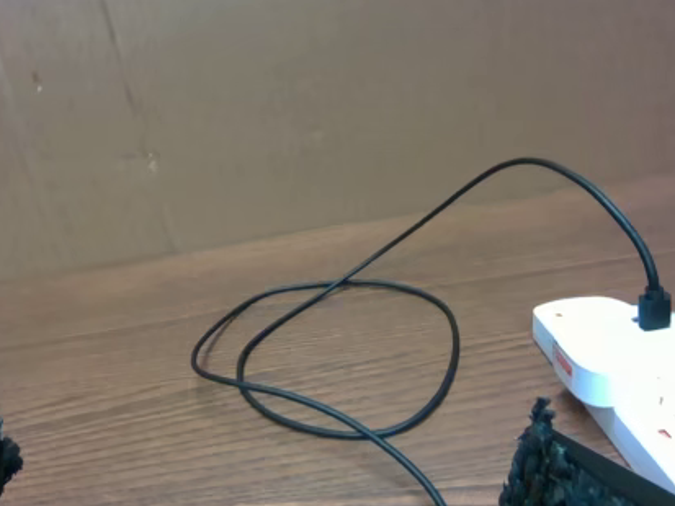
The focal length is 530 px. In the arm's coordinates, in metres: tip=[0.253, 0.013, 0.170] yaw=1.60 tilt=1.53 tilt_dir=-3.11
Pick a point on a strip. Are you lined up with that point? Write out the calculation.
Strip: pixel (657, 379)
Spot straight below the gripper: below the image
Gap right in the image: about 0.178 m
Gap up in the image: about 0.145 m
Image right, in the arm's axes = (cos(yaw), sin(yaw)) = (cos(1.60), sin(1.60)) = (-0.029, 1.000)
Image up, in the arm's axes = (-sin(yaw), cos(yaw)) = (-1.000, -0.029)
Move = gap right * image right + gap up * image up = 0.178 * (-0.029, 1.000) + 0.145 * (-1.000, -0.029) = (-0.150, 0.174) m
Goal = tip + move = (0.253, 0.013) + (-0.150, 0.174) = (0.103, 0.187) m
Length of the move = sqrt((-0.150)^2 + 0.174^2) = 0.230 m
Lined up (within 0.02 m)? 0.230 >= 0.02, so no
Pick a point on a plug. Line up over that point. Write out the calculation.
Plug: pixel (654, 309)
Spot straight below the gripper: below the image
Gap right in the image: about 0.187 m
Gap up in the image: about 0.167 m
Image right, in the arm's axes = (cos(yaw), sin(yaw)) = (cos(1.60), sin(1.60)) = (-0.029, 1.000)
Image up, in the arm's axes = (-sin(yaw), cos(yaw)) = (-1.000, -0.029)
Move = gap right * image right + gap up * image up = 0.187 * (-0.029, 1.000) + 0.167 * (-1.000, -0.029) = (-0.172, 0.182) m
Goal = tip + move = (0.253, 0.013) + (-0.172, 0.182) = (0.081, 0.195) m
Length of the move = sqrt((-0.172)^2 + 0.182^2) = 0.250 m
Lined up before moving (within 0.02 m)? 0.250 >= 0.02, so no
